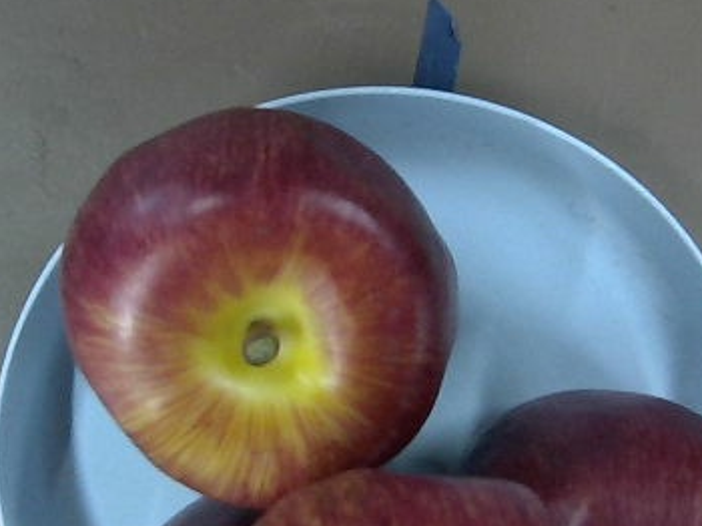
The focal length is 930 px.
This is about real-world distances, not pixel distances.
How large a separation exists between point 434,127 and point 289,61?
40 mm

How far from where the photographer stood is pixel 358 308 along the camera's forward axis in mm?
163

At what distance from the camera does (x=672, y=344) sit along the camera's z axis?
9.09 inches

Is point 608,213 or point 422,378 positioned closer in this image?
point 422,378

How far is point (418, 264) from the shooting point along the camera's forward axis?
0.17 meters

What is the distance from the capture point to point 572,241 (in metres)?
0.23

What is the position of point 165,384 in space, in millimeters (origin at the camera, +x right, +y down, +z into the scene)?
(-33, 21, 164)

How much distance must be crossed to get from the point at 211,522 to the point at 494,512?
95mm

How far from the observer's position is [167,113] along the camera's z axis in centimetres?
22.5

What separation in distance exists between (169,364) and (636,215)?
11.6 centimetres

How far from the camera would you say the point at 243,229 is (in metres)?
0.16

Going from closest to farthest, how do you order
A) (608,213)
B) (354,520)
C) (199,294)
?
(354,520), (199,294), (608,213)

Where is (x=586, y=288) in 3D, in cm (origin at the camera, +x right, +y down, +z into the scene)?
(5.8, 0.6, 23.1)

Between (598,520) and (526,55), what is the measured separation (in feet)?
0.36

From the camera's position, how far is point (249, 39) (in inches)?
8.73

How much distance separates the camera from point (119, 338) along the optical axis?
0.16 meters

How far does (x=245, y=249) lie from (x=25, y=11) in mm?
102

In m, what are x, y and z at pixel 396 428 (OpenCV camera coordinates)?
(0.008, 0.031, 0.172)

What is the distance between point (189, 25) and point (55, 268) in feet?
0.22

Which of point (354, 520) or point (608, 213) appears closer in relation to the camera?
point (354, 520)

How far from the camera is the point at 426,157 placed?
0.721 ft

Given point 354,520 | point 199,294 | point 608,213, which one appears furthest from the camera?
point 608,213

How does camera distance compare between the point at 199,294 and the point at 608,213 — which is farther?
the point at 608,213
